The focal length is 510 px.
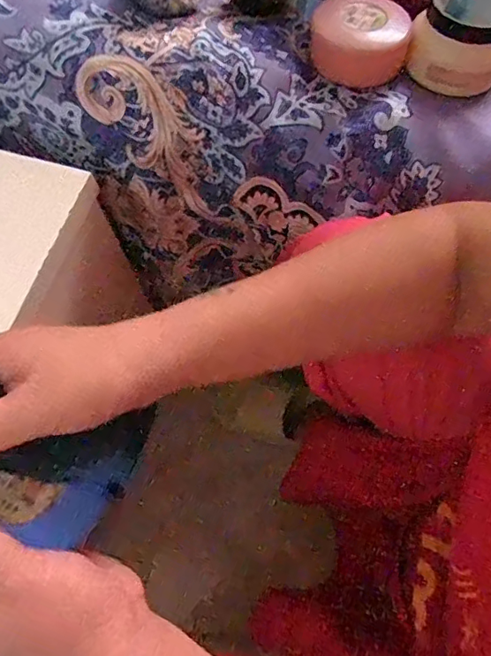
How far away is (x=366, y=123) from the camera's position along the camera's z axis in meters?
0.40

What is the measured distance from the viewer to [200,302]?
0.926ft

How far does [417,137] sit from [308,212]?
0.369ft

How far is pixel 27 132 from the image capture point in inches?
17.68

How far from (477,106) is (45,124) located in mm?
373

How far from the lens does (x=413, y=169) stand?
399 mm

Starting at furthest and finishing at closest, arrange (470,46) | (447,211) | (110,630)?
(470,46) > (447,211) > (110,630)

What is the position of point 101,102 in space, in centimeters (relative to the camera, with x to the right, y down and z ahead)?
(-12.0, -18.8, 41.4)

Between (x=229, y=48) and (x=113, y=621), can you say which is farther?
(x=229, y=48)

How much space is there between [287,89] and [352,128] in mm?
65

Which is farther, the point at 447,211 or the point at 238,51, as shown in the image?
the point at 238,51

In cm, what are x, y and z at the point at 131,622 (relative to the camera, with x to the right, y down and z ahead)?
(-5.4, 14.1, 27.0)

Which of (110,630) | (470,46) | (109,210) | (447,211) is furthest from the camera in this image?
(109,210)

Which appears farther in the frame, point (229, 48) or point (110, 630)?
point (229, 48)

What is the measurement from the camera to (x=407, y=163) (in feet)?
1.31

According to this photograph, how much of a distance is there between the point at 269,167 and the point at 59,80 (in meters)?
0.19

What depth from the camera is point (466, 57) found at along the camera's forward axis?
1.268 ft

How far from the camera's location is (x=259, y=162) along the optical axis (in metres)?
0.42

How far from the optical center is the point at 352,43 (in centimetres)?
40.6

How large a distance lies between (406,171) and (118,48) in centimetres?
26.1

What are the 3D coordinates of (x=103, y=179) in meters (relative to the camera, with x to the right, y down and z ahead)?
(-0.130, -0.137, 0.465)

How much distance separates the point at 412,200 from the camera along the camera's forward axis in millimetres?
414

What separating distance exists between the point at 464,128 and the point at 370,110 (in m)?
0.08
